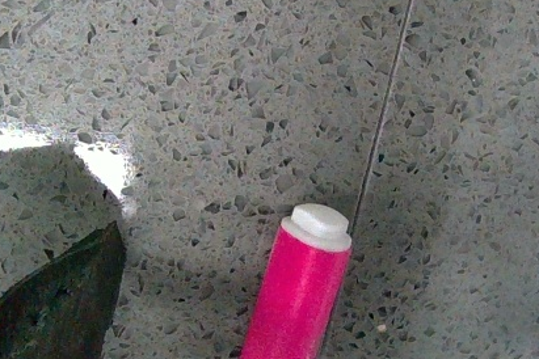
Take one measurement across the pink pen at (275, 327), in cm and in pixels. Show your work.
Real span ≈ 1.5 cm
Endpoints: (250, 320), (320, 341)
Apparent span = √((320 − 250)² + (341 − 320)²) = 73 px
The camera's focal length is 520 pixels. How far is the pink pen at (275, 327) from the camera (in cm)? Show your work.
Distance = focal length × real span / apparent span = 520 × 1.5 / 73 = 10.7 cm
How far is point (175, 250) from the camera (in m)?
0.10
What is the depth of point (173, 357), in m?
0.11
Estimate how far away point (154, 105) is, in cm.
9.9
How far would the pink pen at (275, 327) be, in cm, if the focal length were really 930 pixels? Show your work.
Distance = focal length × real span / apparent span = 930 × 1.5 / 73 = 19.1 cm
